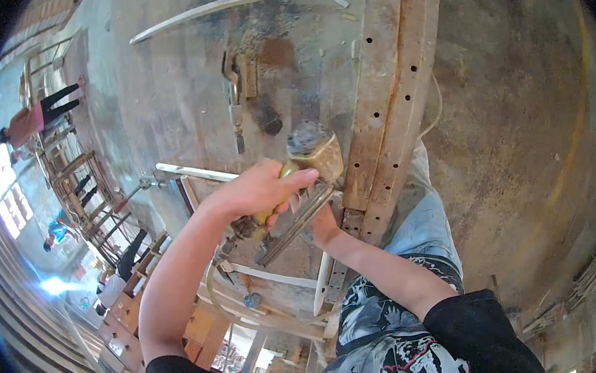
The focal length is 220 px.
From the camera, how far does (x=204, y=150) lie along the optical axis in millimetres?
545

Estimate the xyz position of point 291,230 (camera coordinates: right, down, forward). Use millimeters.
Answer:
(-11, 78, 391)

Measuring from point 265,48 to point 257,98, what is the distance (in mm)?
106

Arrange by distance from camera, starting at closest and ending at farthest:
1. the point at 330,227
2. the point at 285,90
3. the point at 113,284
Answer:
the point at 285,90, the point at 330,227, the point at 113,284

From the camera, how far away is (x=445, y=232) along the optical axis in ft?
1.39

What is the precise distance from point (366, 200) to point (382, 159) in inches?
3.50

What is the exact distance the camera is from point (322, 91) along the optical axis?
1.240 ft

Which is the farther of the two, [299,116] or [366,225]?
[366,225]

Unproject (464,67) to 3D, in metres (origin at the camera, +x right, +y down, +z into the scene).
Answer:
(0.793, -0.589, 0.714)

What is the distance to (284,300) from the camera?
895mm

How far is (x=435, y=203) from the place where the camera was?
476 millimetres

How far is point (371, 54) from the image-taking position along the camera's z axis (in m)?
0.26

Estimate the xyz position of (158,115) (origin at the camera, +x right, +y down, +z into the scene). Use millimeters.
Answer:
(-393, -200, 504)

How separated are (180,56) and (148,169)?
44.8 cm

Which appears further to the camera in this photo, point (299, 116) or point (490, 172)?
point (490, 172)

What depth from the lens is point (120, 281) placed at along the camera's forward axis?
202.7 centimetres

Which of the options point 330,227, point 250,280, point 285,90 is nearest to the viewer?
point 285,90

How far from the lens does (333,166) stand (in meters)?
0.33

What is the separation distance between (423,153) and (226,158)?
677 mm

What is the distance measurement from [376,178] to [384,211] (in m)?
0.08

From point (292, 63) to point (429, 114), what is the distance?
810 mm

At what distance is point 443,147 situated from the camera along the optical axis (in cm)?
96.8
